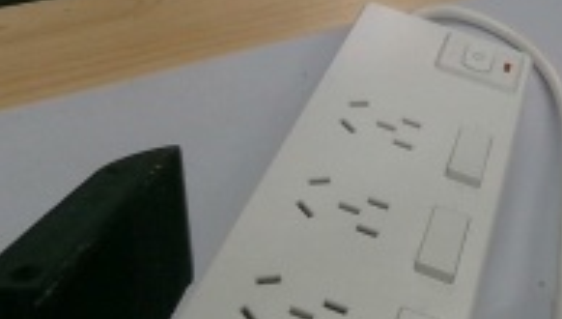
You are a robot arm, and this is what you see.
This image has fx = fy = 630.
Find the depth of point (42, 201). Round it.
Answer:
26 centimeters from the camera.
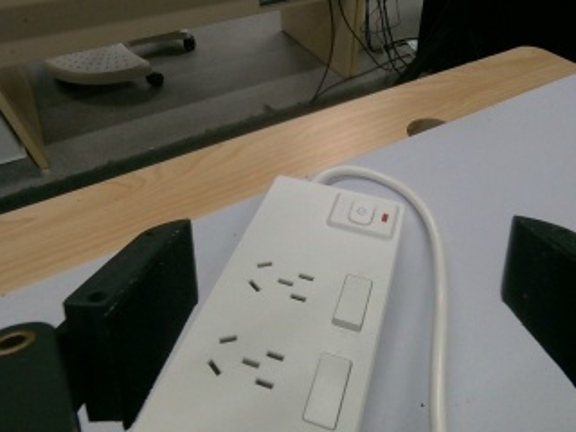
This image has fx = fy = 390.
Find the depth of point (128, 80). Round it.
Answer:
158 centimeters from the camera.
